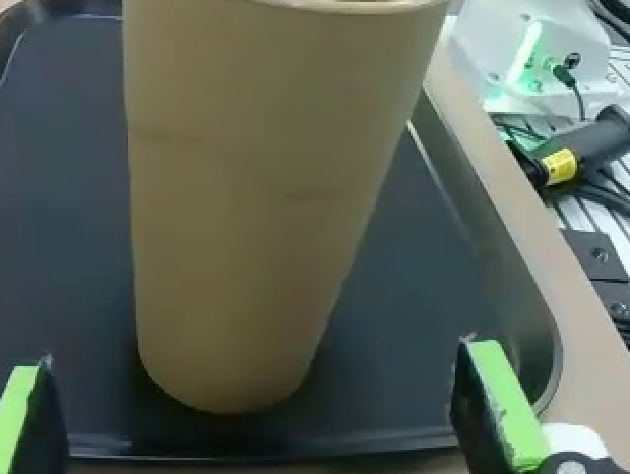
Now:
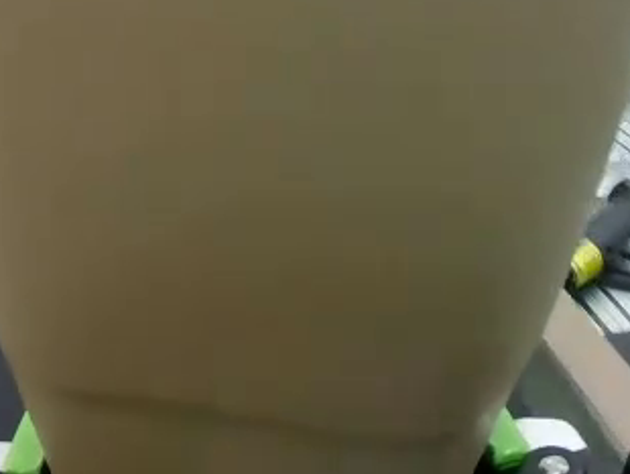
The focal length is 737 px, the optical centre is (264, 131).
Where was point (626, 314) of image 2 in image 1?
[592, 219]
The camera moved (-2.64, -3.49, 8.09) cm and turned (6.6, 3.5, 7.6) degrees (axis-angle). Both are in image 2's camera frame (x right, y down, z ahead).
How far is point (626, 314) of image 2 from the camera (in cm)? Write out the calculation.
Same point in image 1: (592, 219)
Lens distortion: too large to triangulate
Depth by eye: about 53.4 cm
